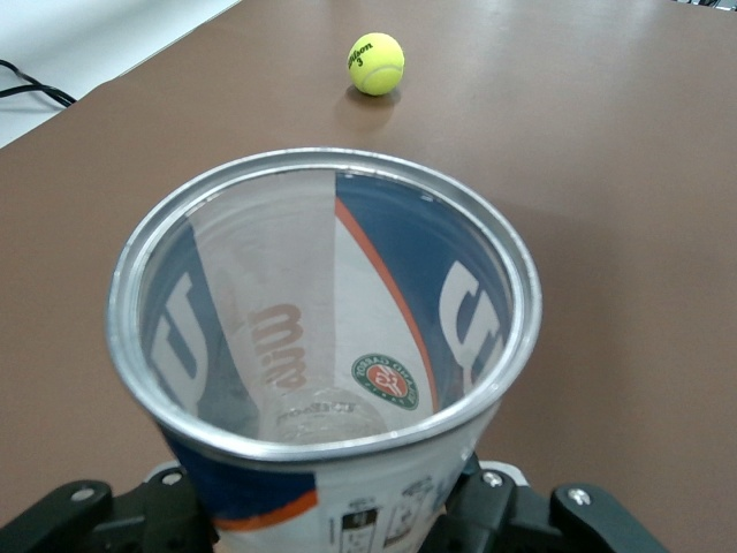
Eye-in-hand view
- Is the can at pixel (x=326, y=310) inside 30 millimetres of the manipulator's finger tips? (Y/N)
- N
